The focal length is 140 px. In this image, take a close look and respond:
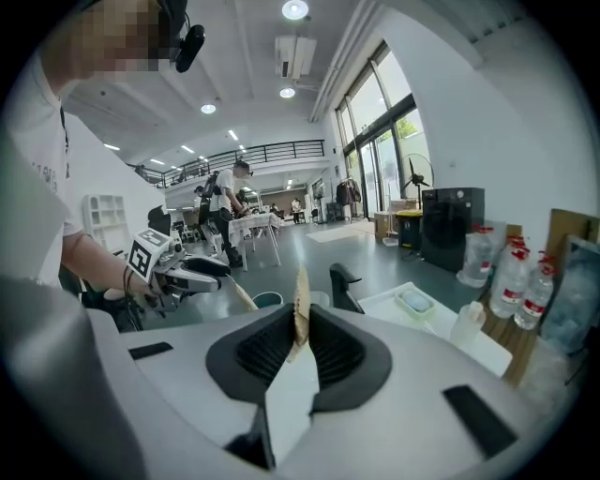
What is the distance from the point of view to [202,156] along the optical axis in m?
5.541

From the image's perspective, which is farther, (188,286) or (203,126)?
(203,126)

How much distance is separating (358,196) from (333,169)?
1880 mm

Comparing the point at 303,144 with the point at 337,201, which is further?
the point at 303,144

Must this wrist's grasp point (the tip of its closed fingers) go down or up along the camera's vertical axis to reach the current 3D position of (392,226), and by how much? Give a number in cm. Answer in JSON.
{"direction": "up", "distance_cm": 23.6}

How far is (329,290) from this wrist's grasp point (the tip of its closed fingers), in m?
1.280

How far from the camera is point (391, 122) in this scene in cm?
222.0

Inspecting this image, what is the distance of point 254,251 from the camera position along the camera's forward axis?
2.827 meters

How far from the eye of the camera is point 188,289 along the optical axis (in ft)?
0.677

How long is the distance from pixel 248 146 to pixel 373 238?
20.020 ft

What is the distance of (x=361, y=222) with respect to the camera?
4.208m

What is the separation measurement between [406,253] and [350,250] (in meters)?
0.815

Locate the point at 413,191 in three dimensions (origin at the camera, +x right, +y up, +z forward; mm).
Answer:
(2189, 886, 2266)

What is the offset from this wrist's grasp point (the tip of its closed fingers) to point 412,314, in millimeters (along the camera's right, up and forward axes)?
(311, -158, 193)

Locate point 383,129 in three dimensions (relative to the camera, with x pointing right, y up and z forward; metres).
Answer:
(1.917, 2.494, 2.550)

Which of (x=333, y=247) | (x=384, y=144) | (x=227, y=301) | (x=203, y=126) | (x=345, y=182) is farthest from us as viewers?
(x=203, y=126)

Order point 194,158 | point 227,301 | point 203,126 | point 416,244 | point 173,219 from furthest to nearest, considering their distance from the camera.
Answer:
1. point 173,219
2. point 194,158
3. point 203,126
4. point 416,244
5. point 227,301

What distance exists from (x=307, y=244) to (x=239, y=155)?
5196 mm

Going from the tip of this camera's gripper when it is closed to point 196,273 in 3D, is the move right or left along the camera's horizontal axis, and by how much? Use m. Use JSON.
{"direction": "left", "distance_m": 0.182}

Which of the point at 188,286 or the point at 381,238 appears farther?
the point at 381,238

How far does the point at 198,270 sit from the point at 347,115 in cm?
574.7

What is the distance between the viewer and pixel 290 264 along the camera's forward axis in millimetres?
1966

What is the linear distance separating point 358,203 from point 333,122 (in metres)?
3.181

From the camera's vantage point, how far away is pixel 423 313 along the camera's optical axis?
287 millimetres

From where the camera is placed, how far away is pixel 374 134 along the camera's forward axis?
9.354 feet

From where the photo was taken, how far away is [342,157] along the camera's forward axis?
15.081ft

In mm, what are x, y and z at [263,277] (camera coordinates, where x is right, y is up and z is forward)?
(-458, -500, 1679)
